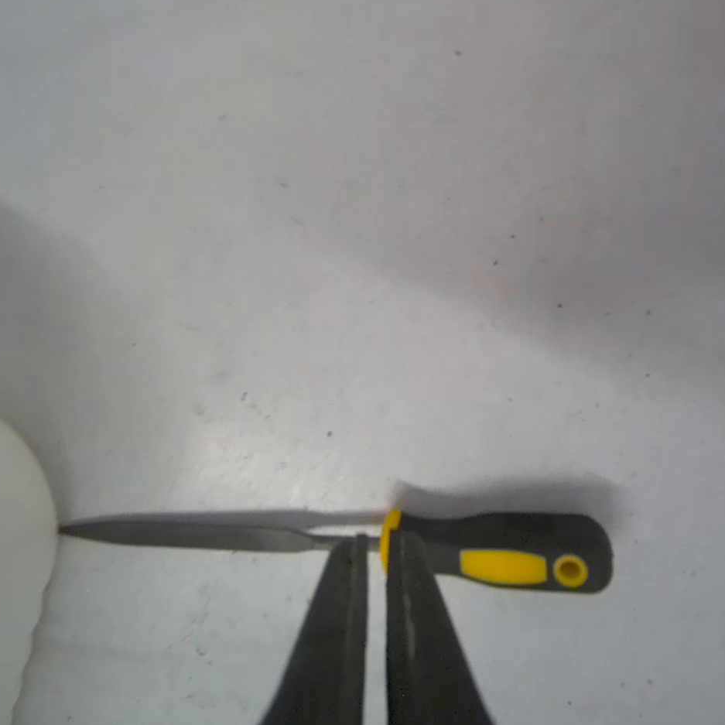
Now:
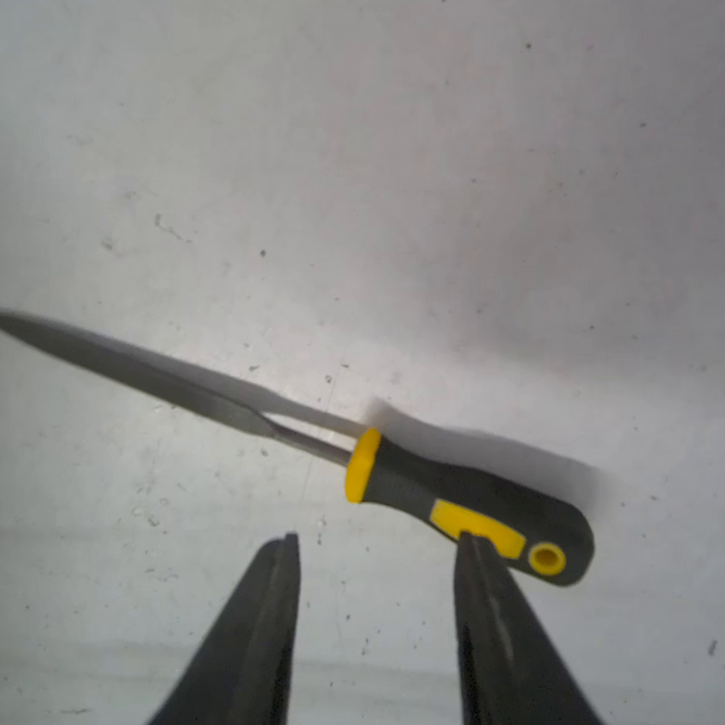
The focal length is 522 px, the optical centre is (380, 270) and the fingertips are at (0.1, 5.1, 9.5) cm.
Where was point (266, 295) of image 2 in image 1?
[328, 468]
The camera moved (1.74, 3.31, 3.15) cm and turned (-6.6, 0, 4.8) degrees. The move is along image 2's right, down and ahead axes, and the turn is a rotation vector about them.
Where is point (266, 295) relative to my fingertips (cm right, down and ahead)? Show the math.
In image 1: (328, 468)
Lens distortion: small, but non-square pixels can throw off triangulation
Estimated depth ~ 13.5 cm
Right of the camera = (x - centre x) * depth / focal length = (266 - 380) * 13.5 / 522 = -2.9 cm
Down from the camera = (y - centre y) * depth / focal length = (295 - 270) * 13.5 / 522 = 0.6 cm
Offset = (right, down, depth) - fingertips = (-2.9, 0.6, 13.5) - (0.1, 5.1, 9.5) = (-3.0, -4.5, 4.0) cm
Between the fingers? no
